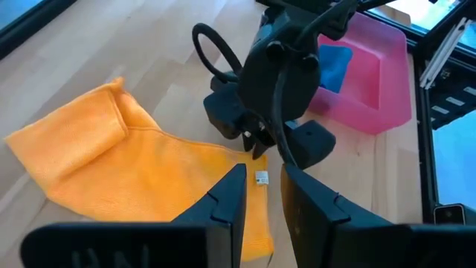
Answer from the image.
1. Lateral offset, tool tip to the bright orange microfiber cloth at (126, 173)? Report lengths in m. Number only. Positive means right.
-0.165
2. Estimate how much forward motion is left before the fingertips come level with the bright orange microfiber cloth. Report lengths in m. Number only.
0.191
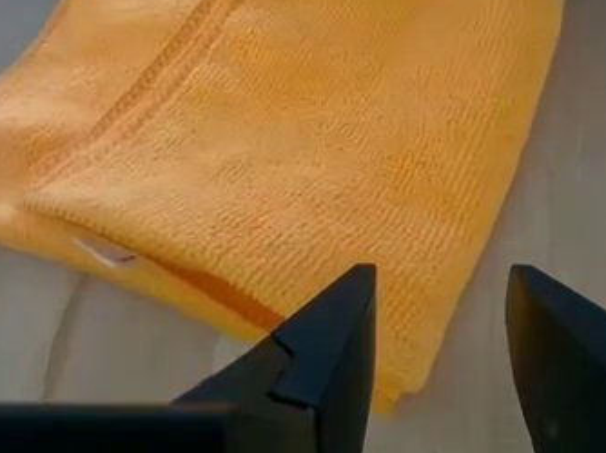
3. Lateral offset, tool tip to the bright orange microfiber cloth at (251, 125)? Report lengths in m. Number only. Use signs: + is right.
-0.057
4. Estimate how much forward motion is left before the fingertips come level with the bright orange microfiber cloth. Report lengths in m. Number only.
0.093
